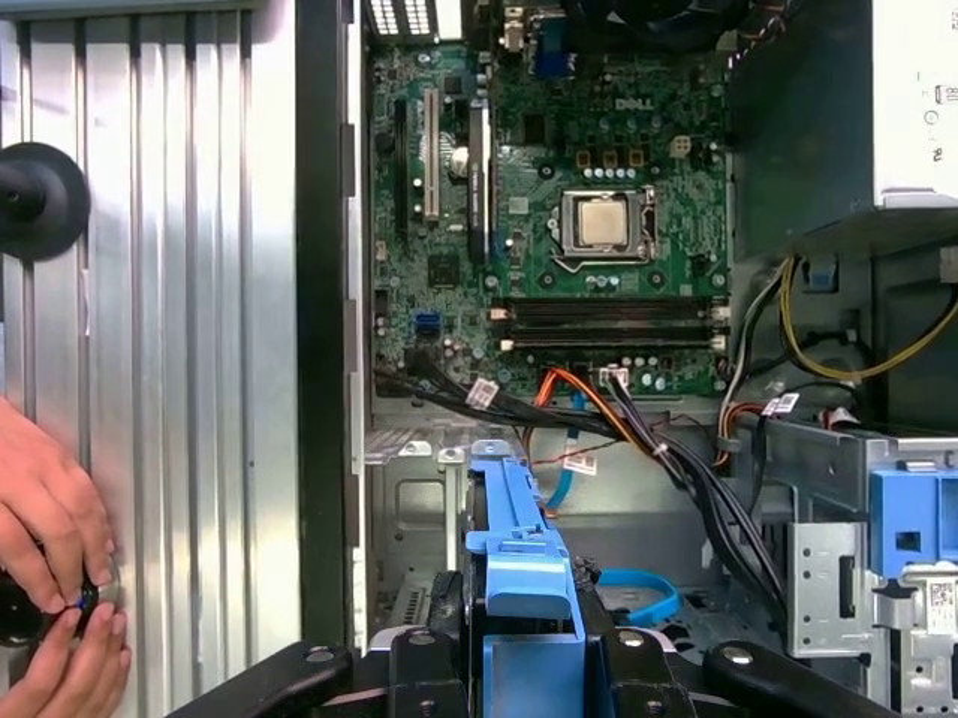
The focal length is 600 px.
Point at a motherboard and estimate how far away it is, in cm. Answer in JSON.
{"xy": [550, 190], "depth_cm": 40.6}
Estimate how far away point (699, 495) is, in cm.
33.7
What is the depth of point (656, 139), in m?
0.41
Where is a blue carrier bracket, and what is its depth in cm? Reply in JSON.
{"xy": [533, 672], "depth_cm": 12.2}
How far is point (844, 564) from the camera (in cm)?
26.3
